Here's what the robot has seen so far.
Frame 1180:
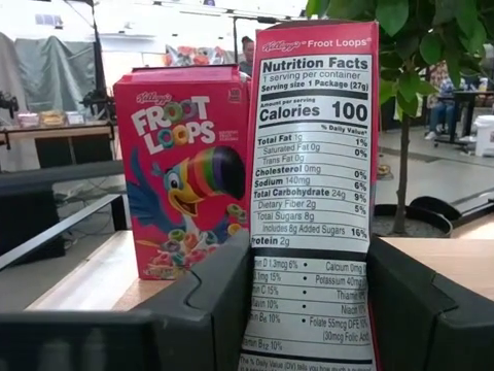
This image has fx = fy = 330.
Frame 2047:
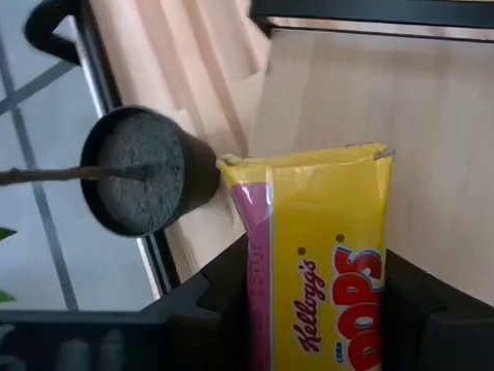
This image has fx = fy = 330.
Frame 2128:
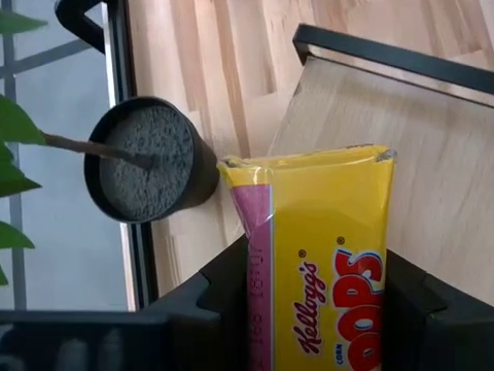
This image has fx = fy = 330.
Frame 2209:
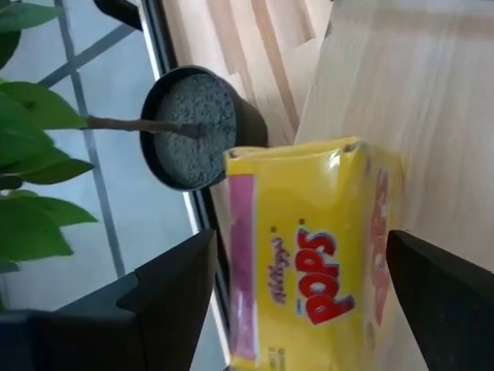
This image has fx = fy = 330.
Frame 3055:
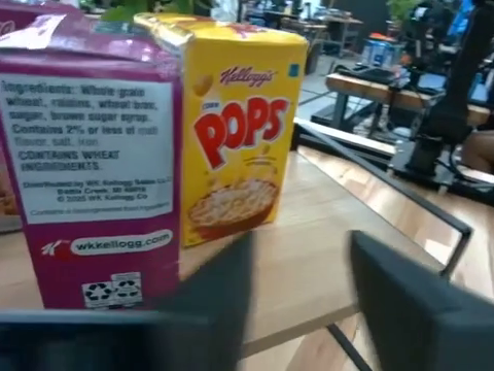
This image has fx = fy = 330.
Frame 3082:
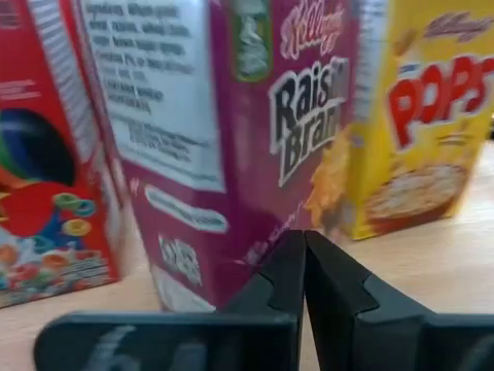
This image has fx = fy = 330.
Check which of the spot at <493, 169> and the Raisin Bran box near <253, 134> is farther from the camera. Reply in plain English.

The spot at <493, 169> is deeper.

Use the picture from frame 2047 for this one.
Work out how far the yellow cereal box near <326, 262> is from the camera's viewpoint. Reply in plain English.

Approximately 7.0 centimetres.

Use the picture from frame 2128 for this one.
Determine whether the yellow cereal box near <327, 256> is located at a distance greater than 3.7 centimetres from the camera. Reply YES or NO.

YES

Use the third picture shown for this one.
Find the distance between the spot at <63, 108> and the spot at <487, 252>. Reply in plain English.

About 186.5 centimetres, straight-line.

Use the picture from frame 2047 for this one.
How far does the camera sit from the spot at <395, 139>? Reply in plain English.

The camera is 16.8 centimetres from the spot at <395, 139>.

